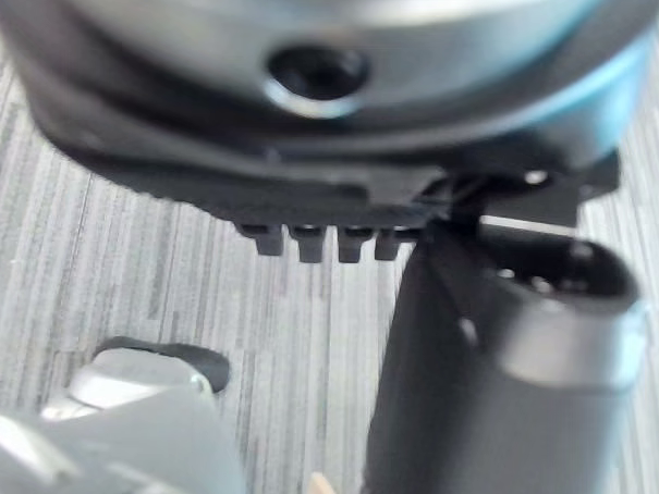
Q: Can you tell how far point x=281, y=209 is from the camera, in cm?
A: Roughly 6.3 centimeters.
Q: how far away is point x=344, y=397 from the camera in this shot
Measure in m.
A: It's 0.581 meters away.
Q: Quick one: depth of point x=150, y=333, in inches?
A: Estimated at 20.1 inches.
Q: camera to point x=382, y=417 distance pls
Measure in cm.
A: Looks like 6.1 centimeters.
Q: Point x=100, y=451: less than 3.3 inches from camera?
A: no
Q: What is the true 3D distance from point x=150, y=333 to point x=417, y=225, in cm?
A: I get 55.2 centimeters.
